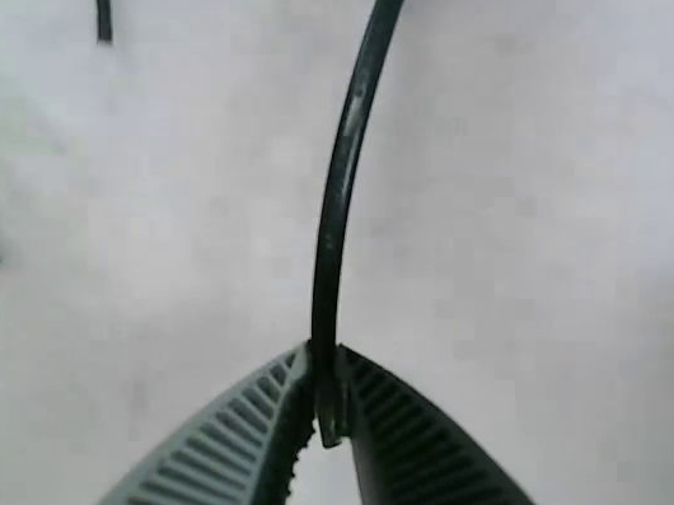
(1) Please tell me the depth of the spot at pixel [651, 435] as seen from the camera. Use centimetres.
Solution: About 19.0 cm from the camera.
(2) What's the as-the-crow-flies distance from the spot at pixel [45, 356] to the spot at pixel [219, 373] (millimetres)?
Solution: About 62 mm.
